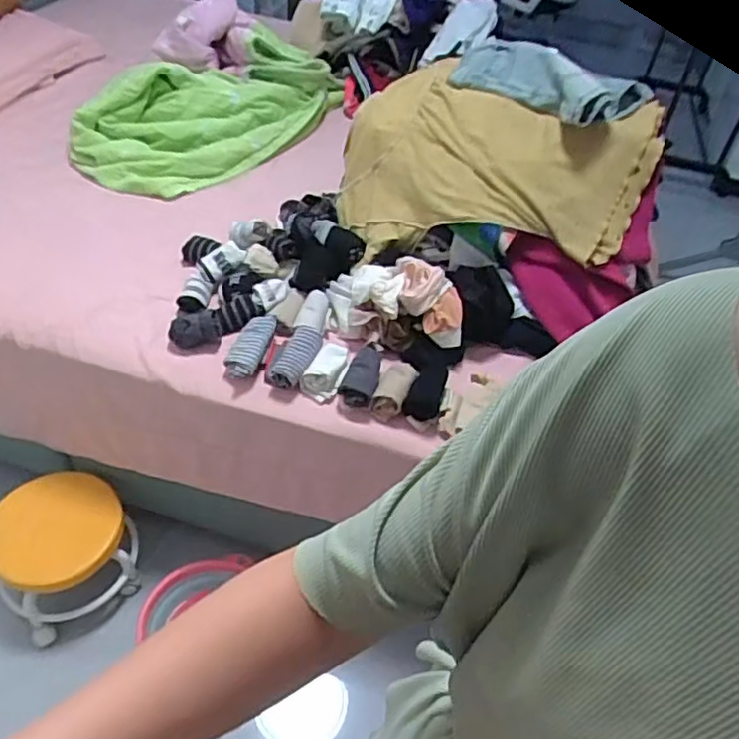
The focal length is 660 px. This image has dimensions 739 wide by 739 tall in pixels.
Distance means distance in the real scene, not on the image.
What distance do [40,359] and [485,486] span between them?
1.123 m

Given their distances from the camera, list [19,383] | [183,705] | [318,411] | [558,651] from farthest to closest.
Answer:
[19,383]
[318,411]
[183,705]
[558,651]

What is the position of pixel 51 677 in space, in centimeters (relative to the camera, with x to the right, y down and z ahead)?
(-64.4, 62.4, 133.0)

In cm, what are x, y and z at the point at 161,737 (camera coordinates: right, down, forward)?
(-10.6, 18.7, 33.4)

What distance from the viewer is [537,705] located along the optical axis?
28.5 centimetres

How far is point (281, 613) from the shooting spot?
0.357 meters

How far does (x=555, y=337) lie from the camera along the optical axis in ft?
4.130

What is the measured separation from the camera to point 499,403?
31.4cm

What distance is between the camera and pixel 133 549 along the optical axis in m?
1.419

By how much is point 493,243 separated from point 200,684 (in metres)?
1.000

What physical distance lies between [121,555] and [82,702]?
1.133m

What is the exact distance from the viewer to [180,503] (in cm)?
139.1

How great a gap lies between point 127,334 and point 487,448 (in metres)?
1.054

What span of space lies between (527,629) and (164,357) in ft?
3.362

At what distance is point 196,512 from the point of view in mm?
1391

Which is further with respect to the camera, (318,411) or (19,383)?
(19,383)

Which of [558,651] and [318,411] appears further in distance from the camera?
[318,411]

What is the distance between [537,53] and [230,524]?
44.31 inches

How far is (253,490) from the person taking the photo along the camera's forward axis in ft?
4.091

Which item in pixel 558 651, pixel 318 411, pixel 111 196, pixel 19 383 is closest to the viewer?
pixel 558 651

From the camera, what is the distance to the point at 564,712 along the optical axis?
0.889 feet

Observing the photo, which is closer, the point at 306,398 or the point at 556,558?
the point at 556,558

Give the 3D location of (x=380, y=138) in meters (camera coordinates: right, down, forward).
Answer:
(0.022, -0.441, 1.256)
